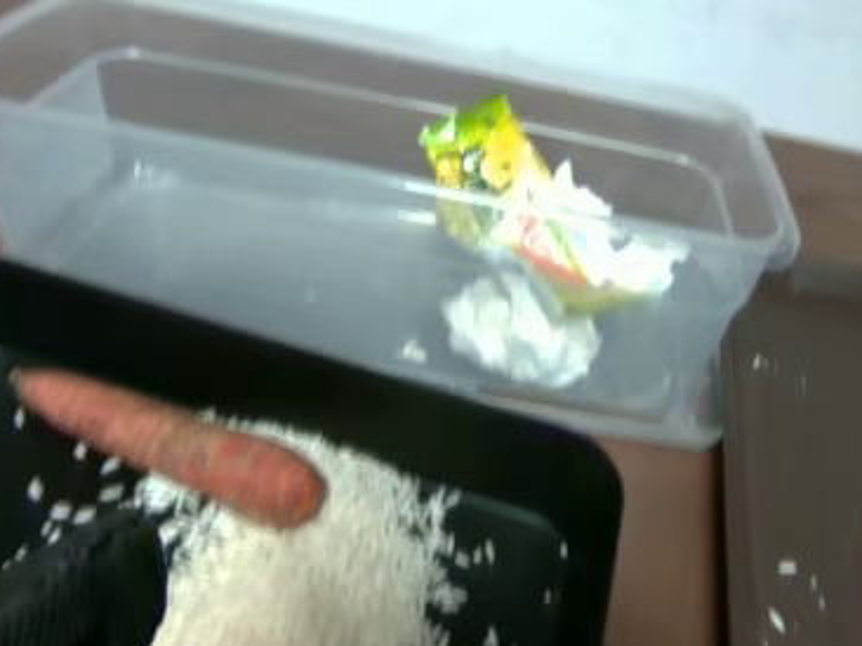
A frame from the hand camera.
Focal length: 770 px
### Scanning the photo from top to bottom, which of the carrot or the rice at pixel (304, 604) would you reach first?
the carrot

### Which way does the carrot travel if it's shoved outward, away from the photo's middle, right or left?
left

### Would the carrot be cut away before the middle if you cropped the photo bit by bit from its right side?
no

